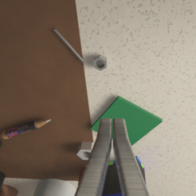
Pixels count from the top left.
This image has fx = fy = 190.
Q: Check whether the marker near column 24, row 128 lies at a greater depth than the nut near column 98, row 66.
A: yes
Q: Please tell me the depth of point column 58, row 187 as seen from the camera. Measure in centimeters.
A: approximately 42.8 cm
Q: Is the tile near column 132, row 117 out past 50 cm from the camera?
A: no
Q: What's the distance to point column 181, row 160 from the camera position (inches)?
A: approximately 13.7 in
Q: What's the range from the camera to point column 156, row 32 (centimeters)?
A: approximately 19.9 cm
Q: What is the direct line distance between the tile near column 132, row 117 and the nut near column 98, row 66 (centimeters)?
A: approximately 9.9 cm
